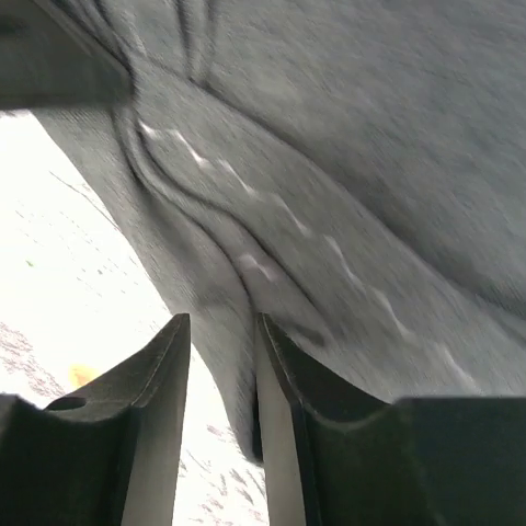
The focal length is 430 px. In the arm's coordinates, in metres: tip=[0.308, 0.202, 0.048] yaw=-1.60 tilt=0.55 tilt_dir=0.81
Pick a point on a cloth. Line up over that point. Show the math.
Cloth: pixel (10, 276)
Going straight down, the gripper lands at: (245, 293)
Offset right in the image ≈ -0.157 m
Offset up in the image ≈ -0.040 m (as if seen from straight overhead; perspective puts the point's pixel above the landing spot)
Image right, in the arm's axes = (cos(yaw), sin(yaw)) = (cos(-1.60), sin(-1.60)) = (-0.029, -1.000)
Image up, in the arm's axes = (-sin(yaw), cos(yaw)) = (1.000, -0.029)
Move = offset right × image right + offset up × image up = -0.157 × (-0.029, -1.000) + (-0.040) × (1.000, -0.029) = (-0.035, 0.158) m
Target = tip + move = (0.308, 0.202) + (-0.035, 0.158) = (0.273, 0.360) m
Length of the move = √((-0.035)² + 0.158²) = 0.162 m
Already lined up (within 0.02 m)? 0.162 ≥ 0.02, so no
